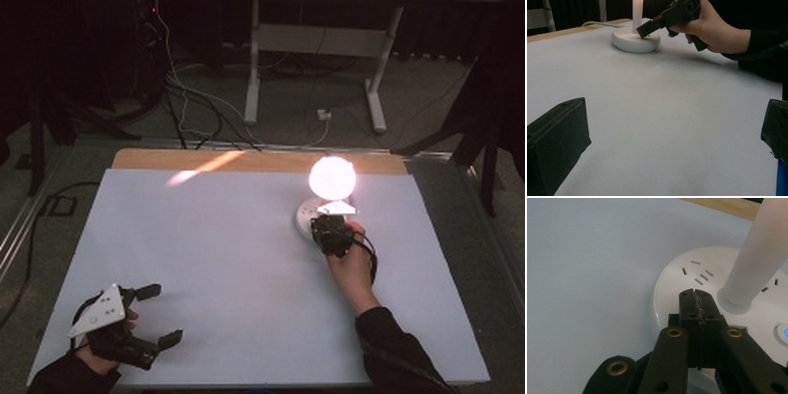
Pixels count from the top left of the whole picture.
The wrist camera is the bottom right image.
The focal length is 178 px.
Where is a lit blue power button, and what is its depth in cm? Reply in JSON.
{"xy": [787, 333], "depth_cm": 11.3}
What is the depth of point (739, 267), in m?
0.10
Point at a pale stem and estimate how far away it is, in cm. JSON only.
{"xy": [767, 247], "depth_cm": 7.8}
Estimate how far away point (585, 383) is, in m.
0.12
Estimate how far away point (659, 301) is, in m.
0.12
